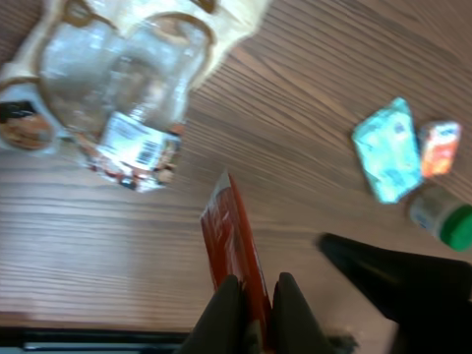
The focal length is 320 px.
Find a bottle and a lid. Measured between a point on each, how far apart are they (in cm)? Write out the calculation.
Bottle: pixel (447, 216), depth ≈ 44.3 cm
Lid: pixel (465, 224), depth ≈ 43.1 cm
Gap across the image ≈ 2.0 cm
Depth gap = 44.3 - 43.1 = 1.2 cm
Distance = √(gap across the image² + depth gap²) = √(2.0² + 1.2²) = 2.3 cm
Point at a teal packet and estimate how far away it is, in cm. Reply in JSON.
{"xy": [384, 139], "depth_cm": 39.3}
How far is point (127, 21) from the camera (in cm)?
23.7
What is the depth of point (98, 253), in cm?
34.0
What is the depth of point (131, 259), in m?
0.359
